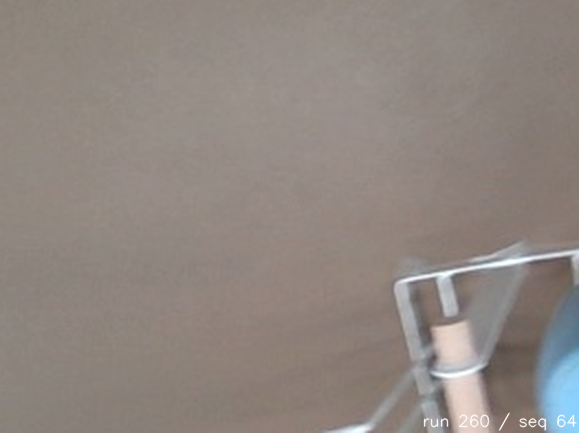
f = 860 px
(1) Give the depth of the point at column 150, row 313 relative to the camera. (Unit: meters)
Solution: 0.570
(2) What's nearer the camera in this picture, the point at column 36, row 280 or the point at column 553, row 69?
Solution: point at column 553, row 69
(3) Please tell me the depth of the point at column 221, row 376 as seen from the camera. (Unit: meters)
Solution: 0.559
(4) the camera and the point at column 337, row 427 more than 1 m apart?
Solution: no
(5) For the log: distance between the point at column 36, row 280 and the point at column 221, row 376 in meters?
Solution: 0.146
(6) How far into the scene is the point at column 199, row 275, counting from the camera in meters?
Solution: 0.551
